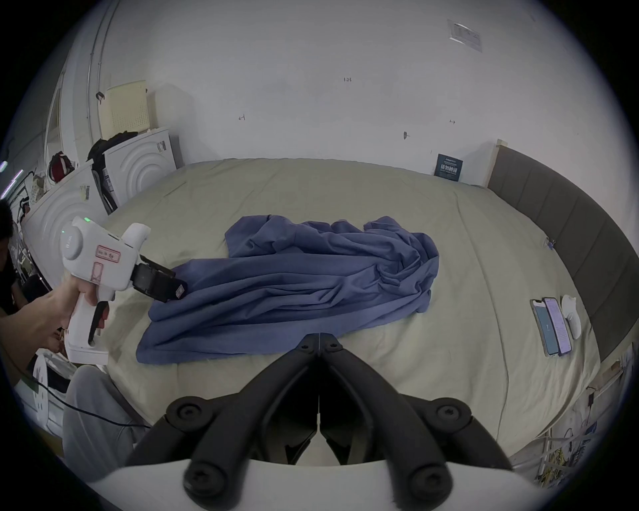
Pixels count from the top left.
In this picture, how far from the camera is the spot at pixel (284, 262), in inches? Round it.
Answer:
11 inches
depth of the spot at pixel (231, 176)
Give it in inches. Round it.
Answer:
27 inches
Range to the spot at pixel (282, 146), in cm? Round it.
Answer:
102 centimeters
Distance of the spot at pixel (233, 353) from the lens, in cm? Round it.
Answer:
20 centimeters
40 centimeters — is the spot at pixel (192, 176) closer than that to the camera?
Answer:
no
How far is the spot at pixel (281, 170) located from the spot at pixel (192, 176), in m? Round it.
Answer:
0.48 meters
